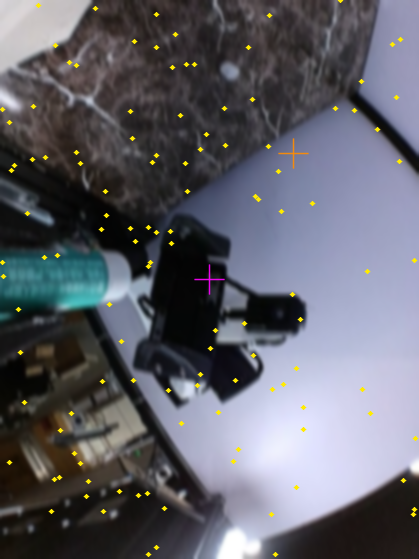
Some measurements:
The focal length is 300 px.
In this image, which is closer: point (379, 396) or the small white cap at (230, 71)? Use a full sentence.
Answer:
When point (379, 396) and the small white cap at (230, 71) are compared by distance to the camera, the closer is the small white cap at (230, 71).
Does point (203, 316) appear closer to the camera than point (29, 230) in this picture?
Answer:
no
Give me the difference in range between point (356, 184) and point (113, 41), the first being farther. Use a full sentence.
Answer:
Behind point (113, 41), at a greater camera distance, sits point (356, 184), by 443mm.
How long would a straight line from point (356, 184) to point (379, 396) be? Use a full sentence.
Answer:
The 3D distance between point (356, 184) and point (379, 396) comes to 556mm.
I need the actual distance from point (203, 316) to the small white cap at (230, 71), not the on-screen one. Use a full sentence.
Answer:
Between point (203, 316) and the small white cap at (230, 71), the distance is 380mm.
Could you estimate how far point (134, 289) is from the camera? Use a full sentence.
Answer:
Point (134, 289) appears at a camera distance of 573mm.
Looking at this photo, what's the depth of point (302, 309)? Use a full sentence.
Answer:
From the viewpoint of this photo, point (302, 309) is 250mm away.
